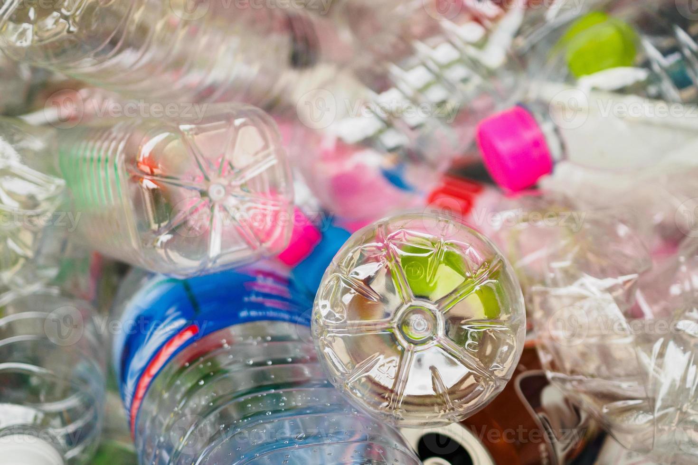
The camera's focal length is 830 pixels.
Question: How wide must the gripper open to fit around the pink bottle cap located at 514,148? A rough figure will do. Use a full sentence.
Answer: The pink bottle cap located at 514,148 has a width of 3 centimeters.

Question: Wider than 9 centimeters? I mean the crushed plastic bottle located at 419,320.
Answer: no

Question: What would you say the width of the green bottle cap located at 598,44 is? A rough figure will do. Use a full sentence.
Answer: Side to side, the width of the green bottle cap located at 598,44 is about 3 centimeters.

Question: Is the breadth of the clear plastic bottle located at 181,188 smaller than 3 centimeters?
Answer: no

